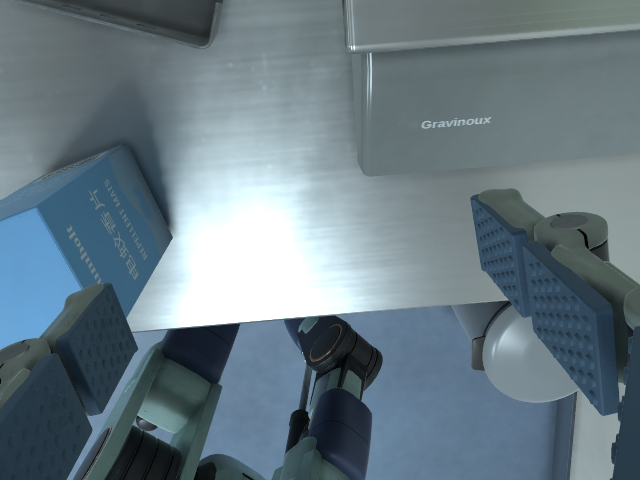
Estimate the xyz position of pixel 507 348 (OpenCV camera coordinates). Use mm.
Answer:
(357, 207, 1122)

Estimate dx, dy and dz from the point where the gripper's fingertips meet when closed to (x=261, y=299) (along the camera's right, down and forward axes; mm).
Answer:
(-41, 34, 311)

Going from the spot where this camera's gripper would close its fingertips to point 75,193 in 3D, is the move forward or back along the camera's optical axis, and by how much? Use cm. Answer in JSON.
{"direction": "forward", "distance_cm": 15.6}

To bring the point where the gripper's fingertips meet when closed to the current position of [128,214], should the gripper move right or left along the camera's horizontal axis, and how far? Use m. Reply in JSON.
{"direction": "left", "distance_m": 0.120}

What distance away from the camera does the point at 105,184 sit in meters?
0.37

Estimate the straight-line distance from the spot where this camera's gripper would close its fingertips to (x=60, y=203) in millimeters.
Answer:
190

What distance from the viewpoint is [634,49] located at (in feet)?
1.12

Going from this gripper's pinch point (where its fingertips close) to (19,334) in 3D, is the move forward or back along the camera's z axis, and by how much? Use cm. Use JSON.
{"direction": "forward", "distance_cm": 13.6}

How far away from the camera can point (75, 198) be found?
1.063 ft

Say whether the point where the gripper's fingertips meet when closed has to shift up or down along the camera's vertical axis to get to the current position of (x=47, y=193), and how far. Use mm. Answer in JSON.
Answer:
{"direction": "up", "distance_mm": 39}

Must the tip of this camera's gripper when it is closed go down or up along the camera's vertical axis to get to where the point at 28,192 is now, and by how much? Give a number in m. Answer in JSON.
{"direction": "up", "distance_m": 0.043}

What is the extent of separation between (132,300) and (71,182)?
76 millimetres

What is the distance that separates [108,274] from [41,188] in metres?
0.07

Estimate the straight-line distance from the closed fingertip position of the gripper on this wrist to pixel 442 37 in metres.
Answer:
0.20

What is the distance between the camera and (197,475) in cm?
64.3

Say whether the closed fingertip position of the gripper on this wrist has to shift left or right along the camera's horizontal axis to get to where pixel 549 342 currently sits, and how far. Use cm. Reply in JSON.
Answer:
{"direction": "right", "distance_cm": 5.8}

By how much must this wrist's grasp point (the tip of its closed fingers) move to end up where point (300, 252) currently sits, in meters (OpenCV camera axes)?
(-0.009, -0.005, 0.298)

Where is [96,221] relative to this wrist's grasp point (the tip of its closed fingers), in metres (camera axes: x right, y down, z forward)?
(-0.122, -0.025, 0.169)

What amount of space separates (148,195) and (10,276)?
6.09 inches

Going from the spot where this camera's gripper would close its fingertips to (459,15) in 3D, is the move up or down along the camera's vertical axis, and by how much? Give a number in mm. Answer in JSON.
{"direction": "up", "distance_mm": 134}
